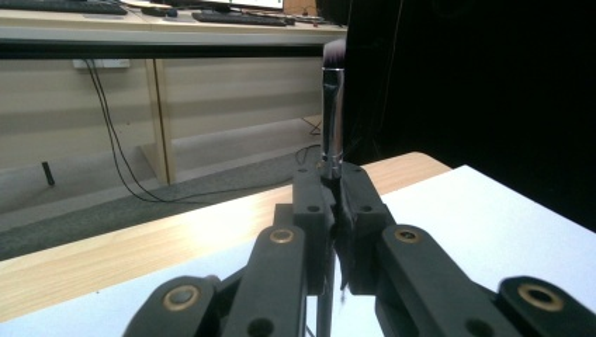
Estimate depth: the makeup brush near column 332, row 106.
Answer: approximately 9.0 centimeters
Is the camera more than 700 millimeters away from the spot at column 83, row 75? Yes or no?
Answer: yes
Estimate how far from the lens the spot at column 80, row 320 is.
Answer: approximately 24.7 centimeters
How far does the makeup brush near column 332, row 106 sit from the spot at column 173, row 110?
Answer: approximately 137.0 centimeters
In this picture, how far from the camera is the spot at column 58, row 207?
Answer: approximately 129.6 centimeters
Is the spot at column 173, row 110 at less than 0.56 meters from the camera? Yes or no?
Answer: no
